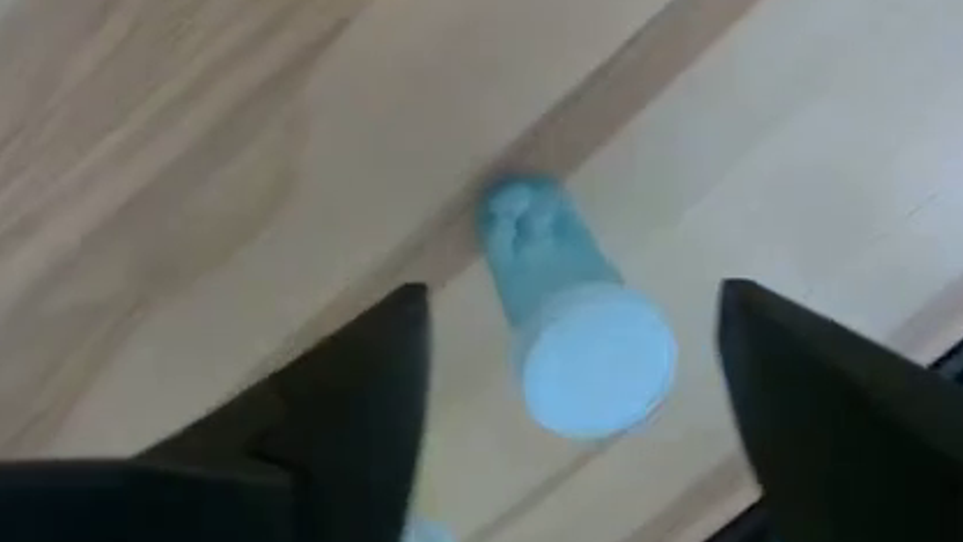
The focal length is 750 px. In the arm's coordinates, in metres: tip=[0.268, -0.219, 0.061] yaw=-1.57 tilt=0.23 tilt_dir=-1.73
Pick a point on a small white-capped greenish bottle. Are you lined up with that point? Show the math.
Small white-capped greenish bottle: pixel (556, 306)
Spot straight below the gripper: (478, 156)
Error right in the image ~ 0.001 m
Error up in the image ~ -0.004 m
Image right, in the arm's axes = (cos(yaw), sin(yaw)) = (cos(-1.57), sin(-1.57)) = (0.001, -1.000)
Image up, in the arm's axes = (-sin(yaw), cos(yaw)) = (1.000, 0.001)
Move = error right * image right + error up * image up = 0.001 * (0.001, -1.000) + (-0.004) * (1.000, 0.001) = (-0.004, -0.001) m
Target = tip + move = (0.268, -0.219) + (-0.004, -0.001) = (0.264, -0.220) m
Length of the move = sqrt((-0.004)**2 + (-0.001)**2) = 0.004 m
Lined up (within 0.02 m)? 0.004 < 0.02, so yes
